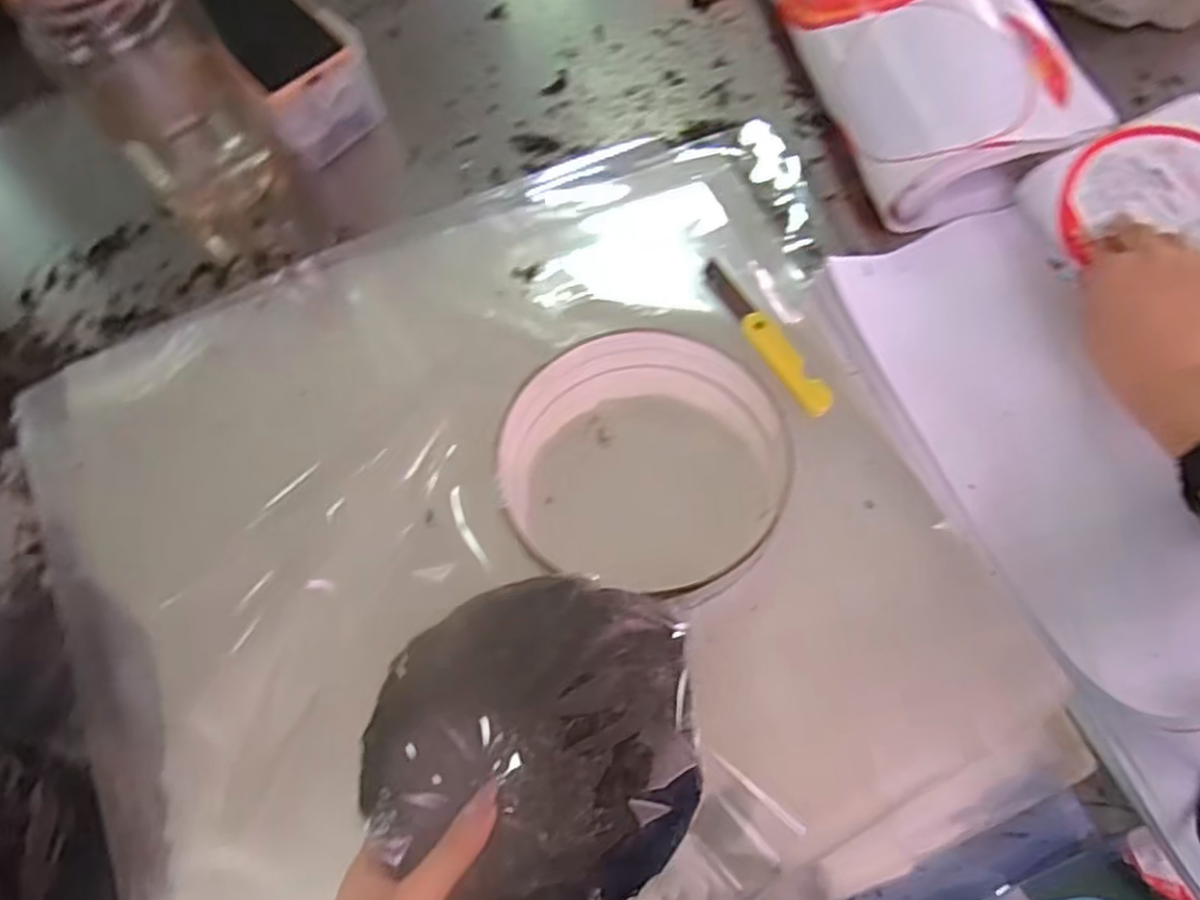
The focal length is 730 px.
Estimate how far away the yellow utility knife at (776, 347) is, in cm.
53.6
